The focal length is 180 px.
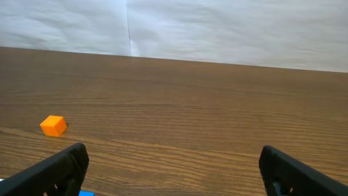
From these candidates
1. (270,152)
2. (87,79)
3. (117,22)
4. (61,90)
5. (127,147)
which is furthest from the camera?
(117,22)

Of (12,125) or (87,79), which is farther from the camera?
(87,79)

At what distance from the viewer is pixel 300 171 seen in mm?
70

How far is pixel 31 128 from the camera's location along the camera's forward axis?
0.336 metres

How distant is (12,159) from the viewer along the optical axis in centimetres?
27.8

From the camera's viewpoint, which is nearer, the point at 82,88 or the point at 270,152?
the point at 270,152

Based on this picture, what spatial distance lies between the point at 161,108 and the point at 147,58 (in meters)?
0.288

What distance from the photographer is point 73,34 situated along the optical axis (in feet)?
2.046

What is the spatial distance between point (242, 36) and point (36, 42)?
73.8 cm

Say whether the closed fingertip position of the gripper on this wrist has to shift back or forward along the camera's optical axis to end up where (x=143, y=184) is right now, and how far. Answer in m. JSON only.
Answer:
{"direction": "forward", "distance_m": 0.153}

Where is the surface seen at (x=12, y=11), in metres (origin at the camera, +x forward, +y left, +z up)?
(0.606, 0.548, 0.301)

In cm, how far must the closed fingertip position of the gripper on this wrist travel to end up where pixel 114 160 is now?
21.7

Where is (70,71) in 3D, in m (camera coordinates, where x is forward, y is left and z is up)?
(0.536, 0.313, 0.087)

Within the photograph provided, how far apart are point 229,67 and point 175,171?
42.4cm

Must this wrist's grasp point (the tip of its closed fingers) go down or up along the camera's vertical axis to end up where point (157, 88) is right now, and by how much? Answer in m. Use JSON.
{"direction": "up", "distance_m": 0.059}

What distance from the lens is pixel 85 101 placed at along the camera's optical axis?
1.354 feet

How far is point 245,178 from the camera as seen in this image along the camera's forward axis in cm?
26.6

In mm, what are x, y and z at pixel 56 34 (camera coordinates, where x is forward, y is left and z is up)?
(633, 417, 234)

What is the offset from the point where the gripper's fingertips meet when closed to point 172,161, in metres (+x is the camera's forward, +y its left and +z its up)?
(0.185, 0.001, -0.068)

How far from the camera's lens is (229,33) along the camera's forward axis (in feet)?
1.839

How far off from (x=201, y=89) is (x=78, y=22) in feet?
1.558

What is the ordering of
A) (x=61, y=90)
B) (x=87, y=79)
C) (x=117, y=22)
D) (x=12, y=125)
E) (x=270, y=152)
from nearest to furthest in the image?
1. (x=270, y=152)
2. (x=12, y=125)
3. (x=61, y=90)
4. (x=87, y=79)
5. (x=117, y=22)

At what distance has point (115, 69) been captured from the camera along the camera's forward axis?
21.74 inches

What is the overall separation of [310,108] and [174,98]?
0.321m

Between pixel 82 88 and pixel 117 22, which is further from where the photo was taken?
pixel 117 22

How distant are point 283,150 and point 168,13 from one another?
476 millimetres

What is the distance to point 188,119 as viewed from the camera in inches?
14.59
